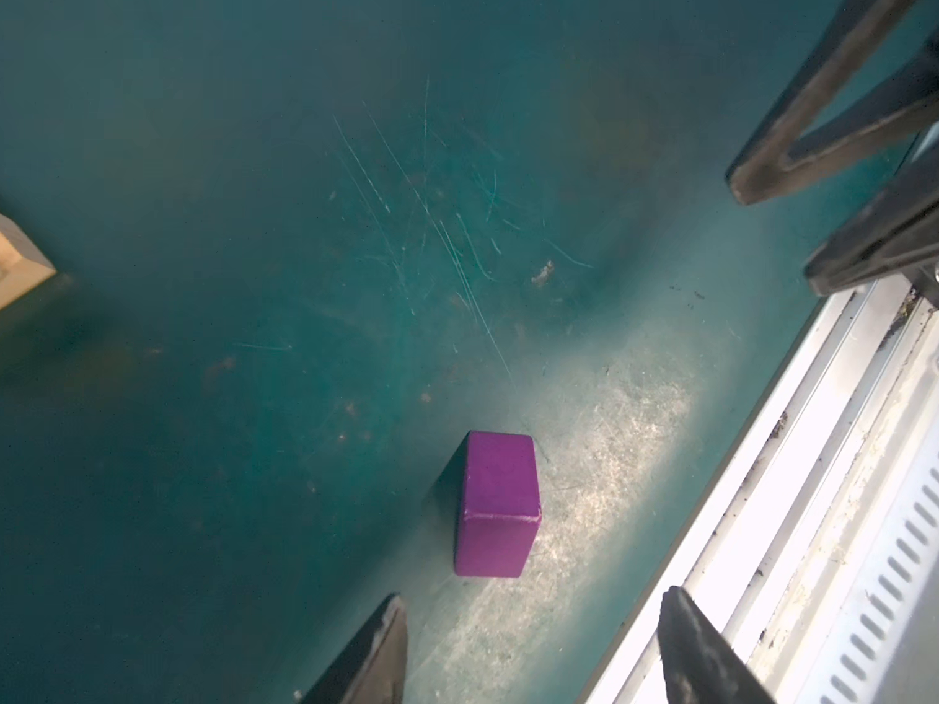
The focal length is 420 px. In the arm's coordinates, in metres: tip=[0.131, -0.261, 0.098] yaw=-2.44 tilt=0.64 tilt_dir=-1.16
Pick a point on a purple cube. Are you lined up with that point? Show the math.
Purple cube: at (498, 507)
Going straight down, the gripper lands at: (493, 540)
Offset right in the image ~ 0.001 m
Offset up in the image ~ 0.011 m
Image right, in the arm's axes = (cos(yaw), sin(yaw)) = (cos(-2.44), sin(-2.44)) = (-0.764, -0.645)
Image up, in the arm's axes = (-sin(yaw), cos(yaw)) = (0.645, -0.764)
Move = offset right * image right + offset up * image up = 0.001 * (-0.764, -0.645) + 0.011 * (0.645, -0.764) = (0.006, -0.009) m
Target = tip + move = (0.131, -0.261) + (0.006, -0.009) = (0.137, -0.270) m
Length of the move = sqrt(0.006**2 + (-0.009)**2) = 0.011 m
Lined up (within 0.02 m)? 0.011 < 0.02, so yes
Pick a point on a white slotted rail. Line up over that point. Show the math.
White slotted rail: at (814, 475)
Going straight down, the gripper lands at: (493, 540)
Offset right in the image ~ 0.172 m
Offset up in the image ~ 0.014 m
Image right, in the arm's axes = (cos(yaw), sin(yaw)) = (cos(-2.44), sin(-2.44)) = (-0.764, -0.645)
Image up, in the arm's axes = (-sin(yaw), cos(yaw)) = (0.645, -0.764)
Move = offset right * image right + offset up * image up = 0.172 * (-0.764, -0.645) + 0.014 * (0.645, -0.764) = (-0.122, -0.122) m
Target = tip + move = (0.131, -0.261) + (-0.122, -0.122) = (0.009, -0.383) m
Length of the move = sqrt((-0.122)**2 + (-0.122)**2) = 0.173 m
Lined up to begin with (within 0.02 m)? 0.173 >= 0.02, so no
